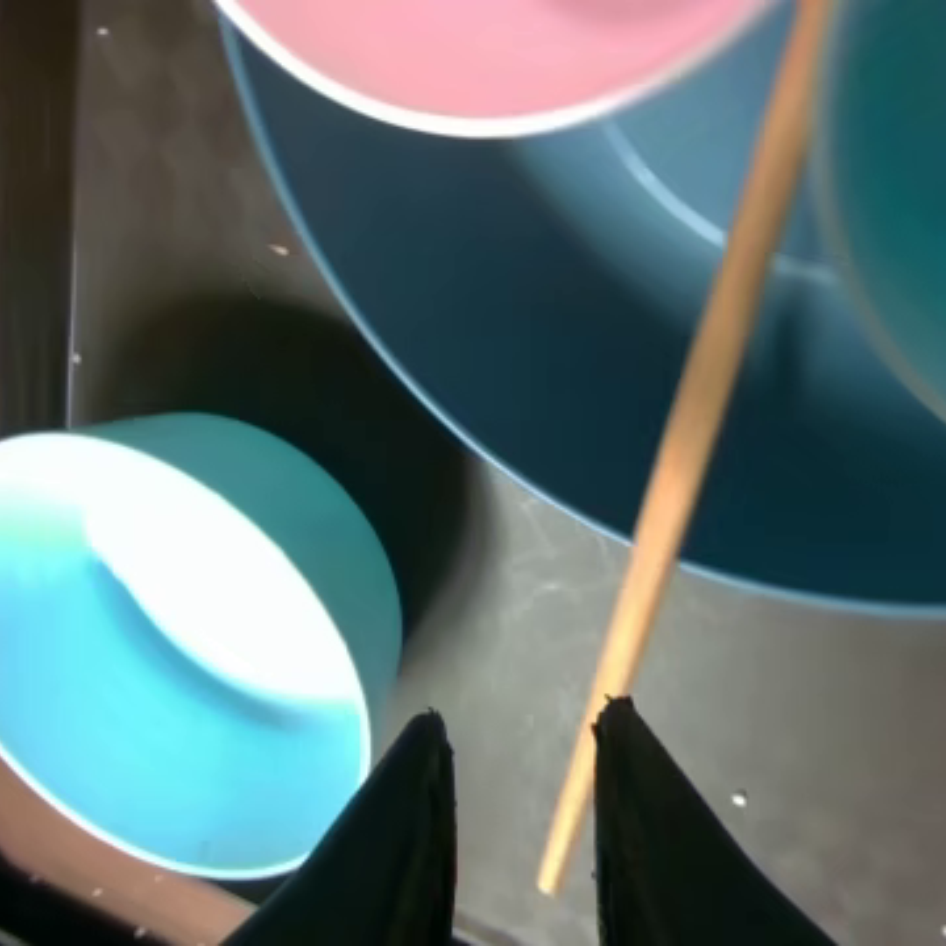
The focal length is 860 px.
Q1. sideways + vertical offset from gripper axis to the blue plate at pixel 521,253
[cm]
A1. 0.3cm right, then 4.1cm up

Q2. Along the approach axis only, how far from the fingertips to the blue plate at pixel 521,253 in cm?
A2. 9.2cm

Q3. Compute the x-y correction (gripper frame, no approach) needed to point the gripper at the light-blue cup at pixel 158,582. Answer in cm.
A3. 10.0cm left, then 6.0cm down

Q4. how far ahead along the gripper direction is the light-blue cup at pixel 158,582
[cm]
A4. 13.6cm

